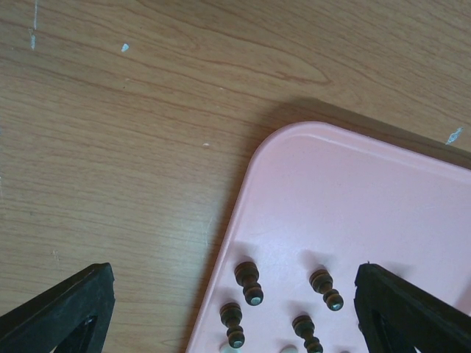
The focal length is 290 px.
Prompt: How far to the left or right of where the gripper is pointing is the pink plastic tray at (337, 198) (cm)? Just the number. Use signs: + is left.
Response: -6.6

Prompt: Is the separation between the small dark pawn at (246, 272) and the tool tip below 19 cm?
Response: Yes

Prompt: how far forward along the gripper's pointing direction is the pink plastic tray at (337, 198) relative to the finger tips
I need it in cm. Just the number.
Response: 9.2

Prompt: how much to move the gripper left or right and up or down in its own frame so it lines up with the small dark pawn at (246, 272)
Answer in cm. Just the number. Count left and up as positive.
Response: (-0.7, -6.1)

